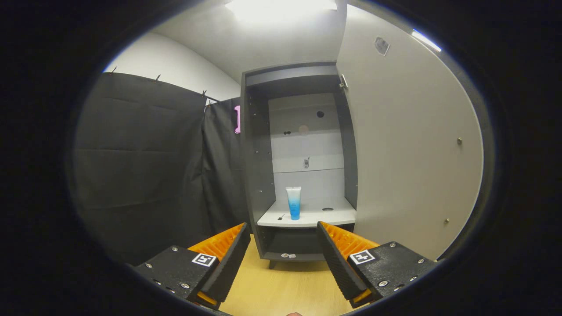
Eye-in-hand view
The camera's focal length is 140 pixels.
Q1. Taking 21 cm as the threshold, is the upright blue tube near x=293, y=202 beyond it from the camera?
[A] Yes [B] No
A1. A

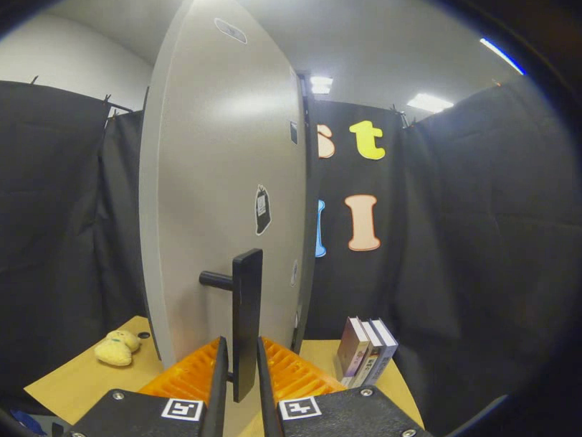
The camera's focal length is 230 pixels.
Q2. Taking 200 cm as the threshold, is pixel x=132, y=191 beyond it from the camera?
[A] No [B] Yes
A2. A

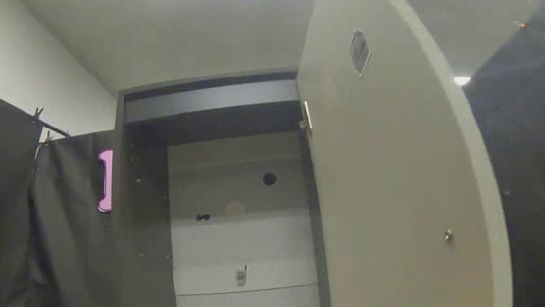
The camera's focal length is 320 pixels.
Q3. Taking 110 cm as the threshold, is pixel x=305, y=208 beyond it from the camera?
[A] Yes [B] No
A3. B

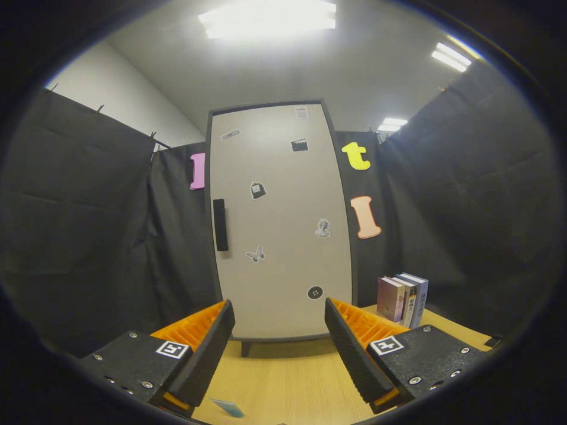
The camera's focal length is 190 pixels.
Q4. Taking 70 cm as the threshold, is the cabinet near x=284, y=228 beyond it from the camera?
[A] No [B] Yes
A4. A

